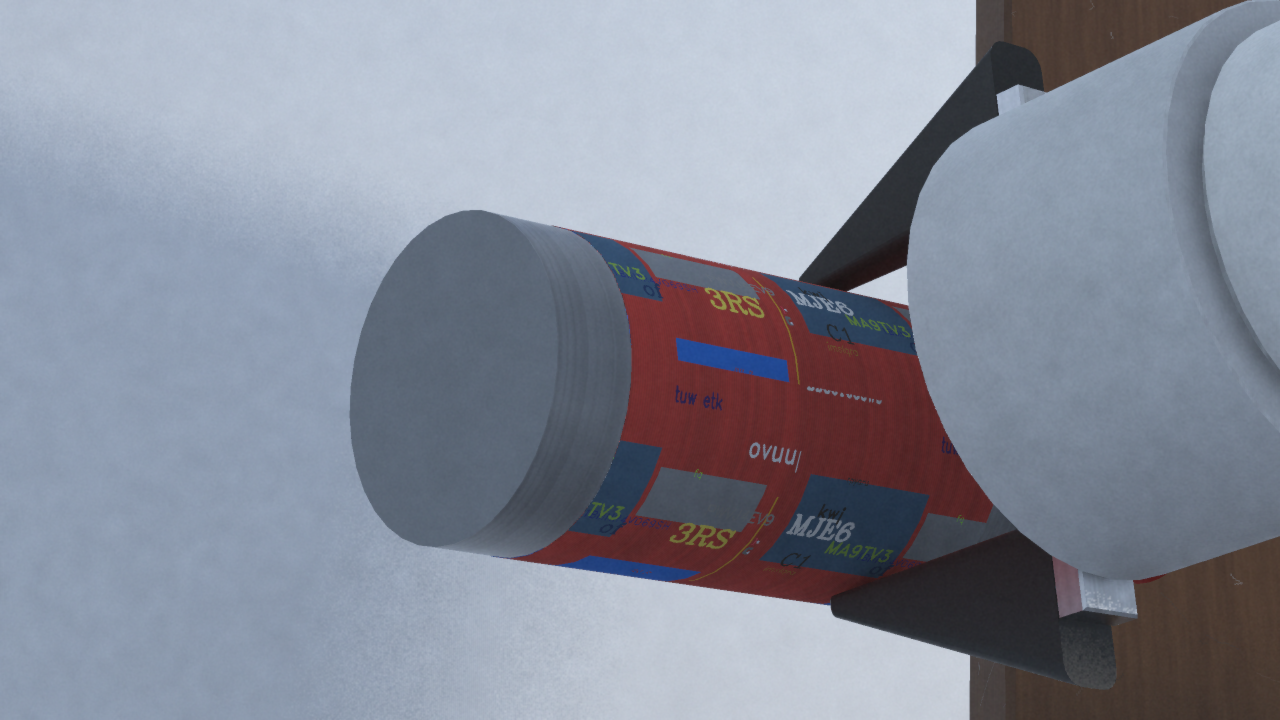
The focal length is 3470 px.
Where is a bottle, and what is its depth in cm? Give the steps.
Location: (651, 416)
Opposite edges: (664, 581), (713, 262)
Span in pixels = √((713 − 664)² + (581 − 262)²) = 323 px
True span ≈ 5.3 cm
Distance = focal length × true span / span in pixels = 3470 × 5.3 / 323 = 56.9 cm
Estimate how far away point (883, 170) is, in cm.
214.8
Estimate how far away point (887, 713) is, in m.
1.798
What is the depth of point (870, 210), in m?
0.603
